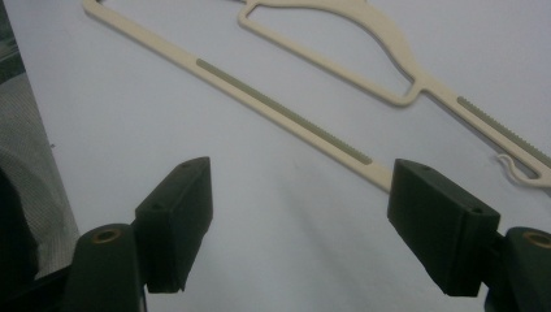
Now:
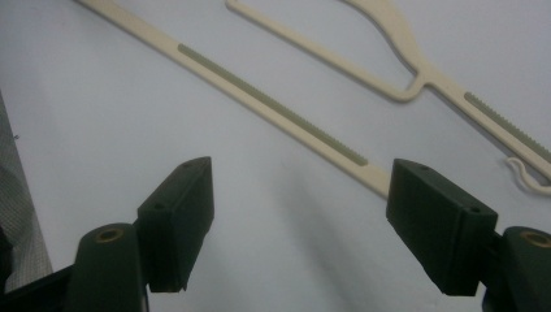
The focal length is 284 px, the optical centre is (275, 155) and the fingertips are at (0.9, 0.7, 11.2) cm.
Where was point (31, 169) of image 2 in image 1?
[63, 172]
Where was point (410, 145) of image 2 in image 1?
[409, 145]
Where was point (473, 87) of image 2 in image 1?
[465, 92]
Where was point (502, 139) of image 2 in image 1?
[492, 138]
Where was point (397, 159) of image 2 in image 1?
[398, 159]
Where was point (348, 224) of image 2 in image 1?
[356, 217]
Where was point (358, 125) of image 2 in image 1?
[361, 128]
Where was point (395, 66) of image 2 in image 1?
[394, 75]
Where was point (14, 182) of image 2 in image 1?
[40, 185]
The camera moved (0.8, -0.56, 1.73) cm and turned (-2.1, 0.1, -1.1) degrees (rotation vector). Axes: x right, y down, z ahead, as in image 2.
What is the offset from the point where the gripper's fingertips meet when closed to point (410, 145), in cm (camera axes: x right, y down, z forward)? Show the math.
Same point in image 1: (409, 145)
Lens distortion: small
With the camera's turn undone = (409, 145) rotated by (2.1, -0.1, 1.1) degrees = (409, 137)
Parallax in y = 137 − 145 = -8 px, too small to triangulate
Estimated depth ≈ 16.8 cm
Right of the camera = (x − centre x) × depth / focal length = (410 − 275) × 16.8 / 284 = 8.0 cm
Down from the camera = (y − centre y) × depth / focal length = (145 − 155) × 16.8 / 284 = -0.6 cm
From the fingertips = (right, down, depth) − fingertips = (8.0, -0.6, 16.8) − (0.9, 0.7, 11.2) = (7.1, -1.3, 5.6) cm
Is that point where the fingertips would close? no
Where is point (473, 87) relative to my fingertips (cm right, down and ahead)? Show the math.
Same point in image 1: (465, 92)
Lens distortion: small
With the camera's turn undone = (465, 92) rotated by (2.1, -0.1, 1.1) degrees = (467, 85)
Parallax in x = 467 − 473 = -6 px, too small to triangulate
Estimated depth ≈ 17.9 cm
Right of the camera ≈ 12.7 cm
Down from the camera ≈ -4.4 cm
From the fingertips = (right, down, depth) − fingertips = (12.7, -4.4, 17.9) − (0.9, 0.7, 11.2) = (11.8, -5.1, 6.7) cm
Is that point where the fingertips would close? no
